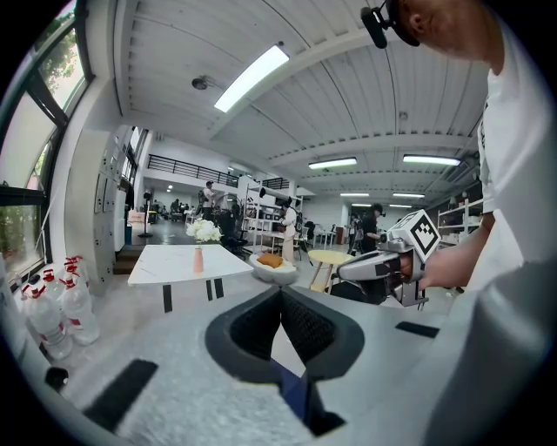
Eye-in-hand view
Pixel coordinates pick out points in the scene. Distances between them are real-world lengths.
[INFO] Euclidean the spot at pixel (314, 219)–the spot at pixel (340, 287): 13 ft.
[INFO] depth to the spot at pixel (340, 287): 4 ft.
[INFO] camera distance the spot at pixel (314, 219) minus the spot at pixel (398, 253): 16 ft.
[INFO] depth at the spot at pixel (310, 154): 10 ft.
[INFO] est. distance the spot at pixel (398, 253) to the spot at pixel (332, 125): 9 ft.
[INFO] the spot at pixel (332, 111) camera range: 5 ft.
